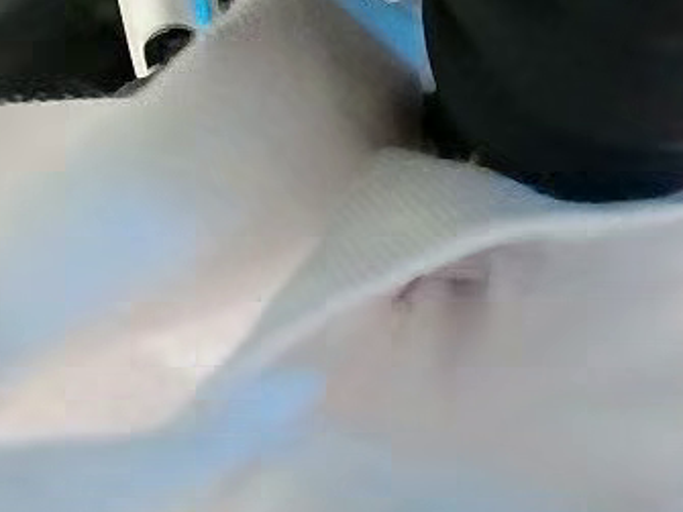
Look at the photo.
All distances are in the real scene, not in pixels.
dist pixel [339, 174] to pixel [215, 425]? Spell it out.
four centimetres
Need depth of pixel [155, 466] from the camera. Spell it out.
nine centimetres
Find the depth of pixel [25, 196]. Spell it out.
nine centimetres
Estimate the real-world distance between pixel [17, 333] and pixel [25, 196]. Spell it out.
two centimetres
distance pixel [86, 160] and pixel [312, 376]
Spell it out.
four centimetres
From the camera, how far is pixel [312, 376]? Spell it out.
eight centimetres
How far does the camera sit from pixel [86, 160]? Spell it out.
eight centimetres
Distance from camera to pixel [17, 333]: does it exceed 5.6 centimetres?
yes
